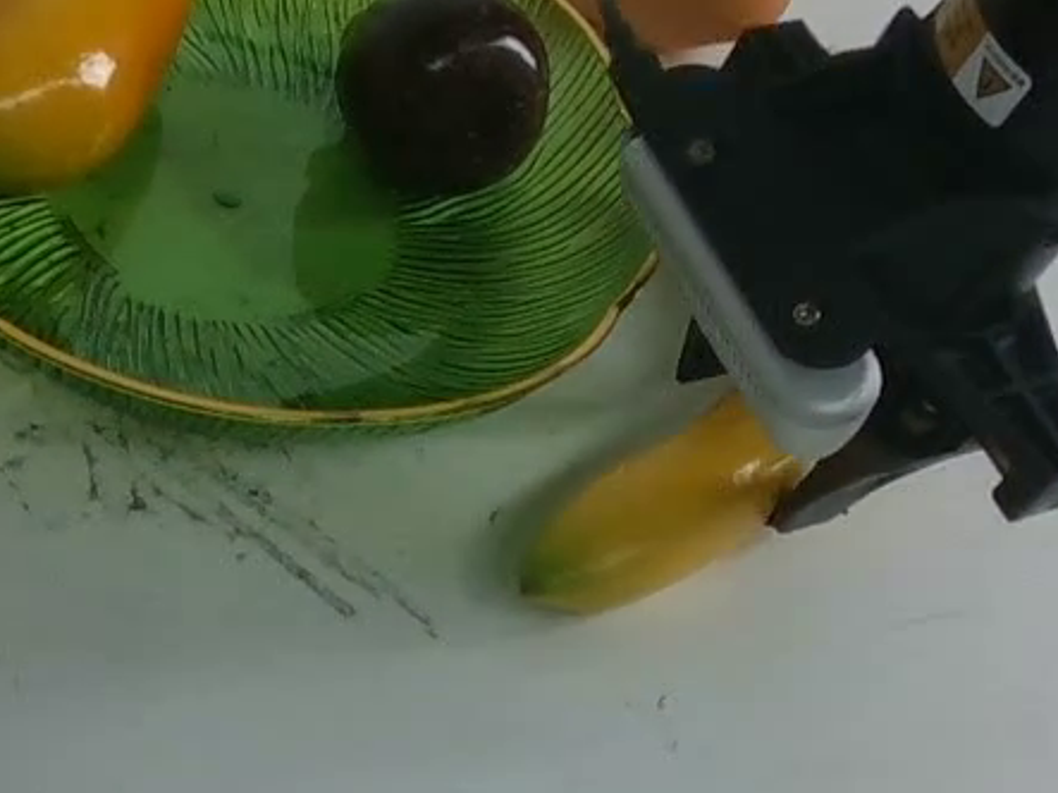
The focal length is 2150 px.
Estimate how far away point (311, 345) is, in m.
0.59
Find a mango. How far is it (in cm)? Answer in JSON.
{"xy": [39, 39], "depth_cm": 57.9}
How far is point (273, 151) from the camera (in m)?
0.64
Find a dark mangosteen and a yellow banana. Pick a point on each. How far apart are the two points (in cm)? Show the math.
Dark mangosteen: at (443, 80), depth ≈ 60.5 cm
Yellow banana: at (636, 519), depth ≈ 54.2 cm
Offset across the image ≈ 13.2 cm
Depth offset = 60.5 - 54.2 = 6.3 cm
Total distance = √(offset across the image² + depth offset²) = √(13.2² + 6.3²) = 14.6 cm
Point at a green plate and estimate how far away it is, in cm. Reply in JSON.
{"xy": [256, 254], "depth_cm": 61.1}
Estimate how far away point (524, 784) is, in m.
0.54
